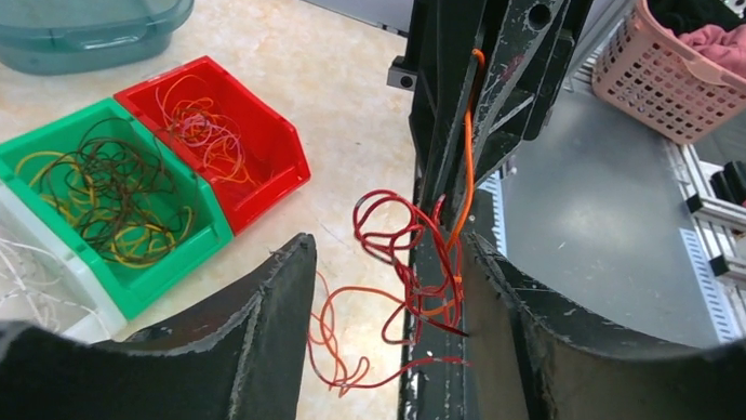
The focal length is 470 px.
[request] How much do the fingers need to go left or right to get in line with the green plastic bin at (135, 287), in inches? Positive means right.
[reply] -8.5
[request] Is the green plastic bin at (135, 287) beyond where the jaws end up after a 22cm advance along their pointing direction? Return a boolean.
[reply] false
